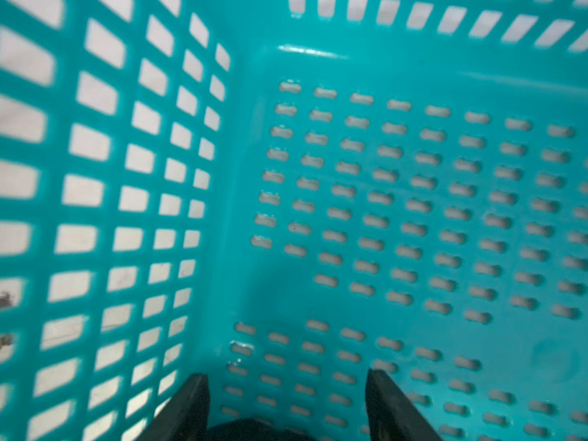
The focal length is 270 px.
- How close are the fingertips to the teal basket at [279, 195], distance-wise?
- About 69 millimetres
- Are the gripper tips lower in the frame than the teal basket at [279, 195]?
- Yes
